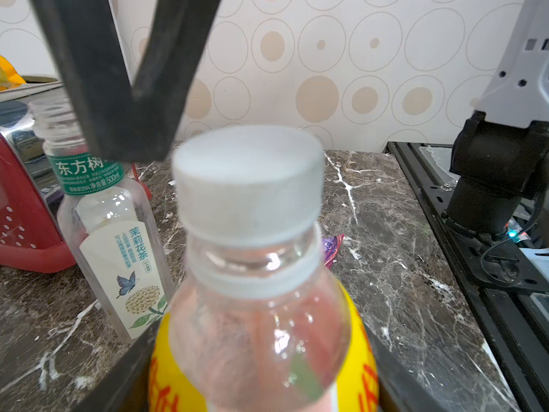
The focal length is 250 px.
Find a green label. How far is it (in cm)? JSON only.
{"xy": [86, 174], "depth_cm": 16.3}
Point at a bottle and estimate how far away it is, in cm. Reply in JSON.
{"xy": [104, 214], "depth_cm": 17.3}
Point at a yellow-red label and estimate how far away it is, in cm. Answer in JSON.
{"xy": [175, 396], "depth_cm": 6.2}
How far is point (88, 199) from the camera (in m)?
0.169
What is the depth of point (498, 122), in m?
0.260
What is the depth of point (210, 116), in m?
0.702
